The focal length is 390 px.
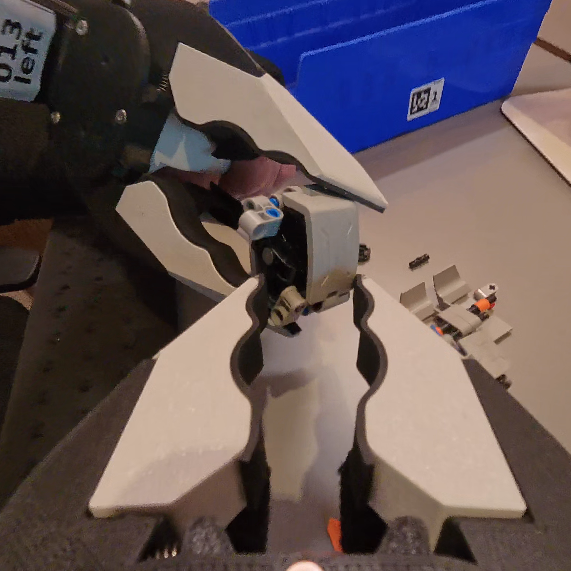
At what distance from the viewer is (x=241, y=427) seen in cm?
7.4

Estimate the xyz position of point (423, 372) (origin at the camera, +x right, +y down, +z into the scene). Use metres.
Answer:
(0.032, 0.020, 0.086)

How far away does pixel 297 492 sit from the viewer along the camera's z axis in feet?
0.635

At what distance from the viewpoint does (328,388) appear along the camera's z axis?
23.2 centimetres

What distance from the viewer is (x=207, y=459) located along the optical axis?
0.223ft

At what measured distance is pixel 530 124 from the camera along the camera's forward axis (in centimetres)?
39.7

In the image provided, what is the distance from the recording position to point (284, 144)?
0.484 feet

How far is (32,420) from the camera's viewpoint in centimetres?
22.1

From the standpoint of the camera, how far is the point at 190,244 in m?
0.171

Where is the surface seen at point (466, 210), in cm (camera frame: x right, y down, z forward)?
(15.3, -6.0, 32.8)

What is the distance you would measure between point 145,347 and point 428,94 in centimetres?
35.0

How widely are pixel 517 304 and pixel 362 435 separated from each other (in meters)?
0.233

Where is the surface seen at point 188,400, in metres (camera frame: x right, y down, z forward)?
(-0.020, 0.024, 0.081)

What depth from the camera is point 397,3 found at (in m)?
0.526
